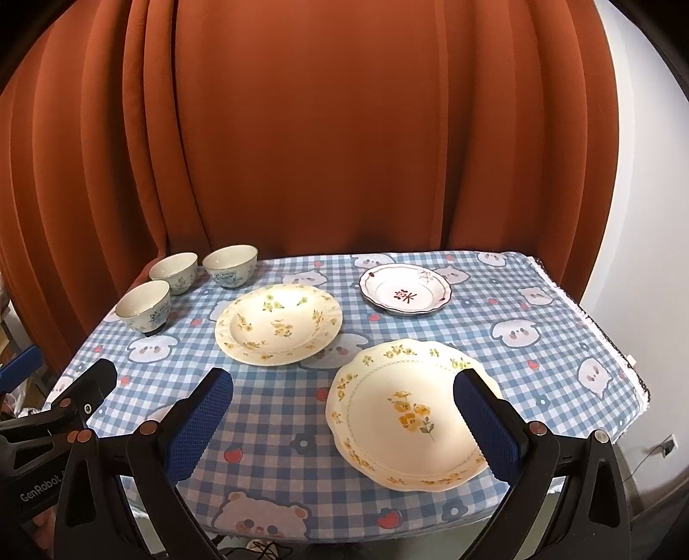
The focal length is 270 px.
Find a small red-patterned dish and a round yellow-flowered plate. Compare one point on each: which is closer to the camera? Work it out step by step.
Small red-patterned dish: pixel (405, 288), depth ≈ 52.9 cm
Round yellow-flowered plate: pixel (277, 323), depth ≈ 44.3 cm
Comparison: 44.3 < 52.9
Closer to the camera: round yellow-flowered plate
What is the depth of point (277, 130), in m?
0.48
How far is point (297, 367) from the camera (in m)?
0.37
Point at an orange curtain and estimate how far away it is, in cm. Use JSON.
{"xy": [323, 142], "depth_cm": 51.0}
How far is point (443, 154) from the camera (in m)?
0.52
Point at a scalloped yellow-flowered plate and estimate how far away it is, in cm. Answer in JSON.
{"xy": [409, 409], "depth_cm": 29.9}
